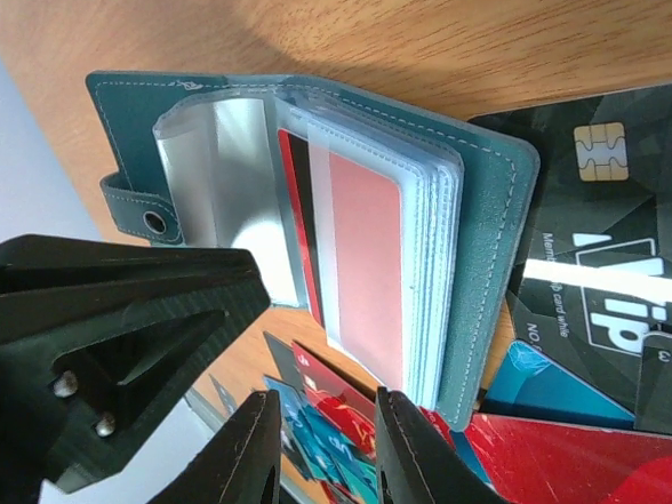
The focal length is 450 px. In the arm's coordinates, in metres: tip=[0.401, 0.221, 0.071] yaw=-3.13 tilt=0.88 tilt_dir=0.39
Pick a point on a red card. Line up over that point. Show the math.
Red card: pixel (604, 479)
Going straight down, the gripper lands at: (464, 300)
Gap right in the picture ≈ 0.049 m
Gap up in the picture ≈ -0.036 m
Picture right, in the arm's axes = (cos(yaw), sin(yaw)) = (cos(-3.13), sin(-3.13)) = (-1.000, -0.012)
Picture up, in the arm's axes = (-sin(yaw), cos(yaw)) = (0.012, -1.000)
Move = gap right × picture right + gap up × picture up = 0.049 × (-1.000, -0.012) + (-0.036) × (0.012, -1.000) = (-0.049, 0.035) m
New position = tip + move = (0.401, 0.221) + (-0.049, 0.035) = (0.352, 0.256) m
Distance to move = √((-0.049)² + 0.035²) = 0.060 m
Lined up before moving (within 0.02 m)? 0.060 ≥ 0.02, so no
